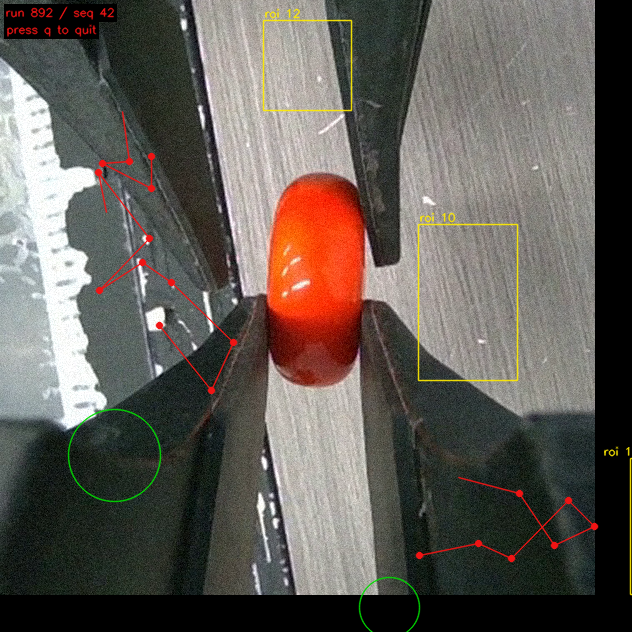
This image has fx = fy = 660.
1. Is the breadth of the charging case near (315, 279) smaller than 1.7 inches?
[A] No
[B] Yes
B
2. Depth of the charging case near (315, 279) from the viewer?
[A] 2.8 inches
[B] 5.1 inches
B
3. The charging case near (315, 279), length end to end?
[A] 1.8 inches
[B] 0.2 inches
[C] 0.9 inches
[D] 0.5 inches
A
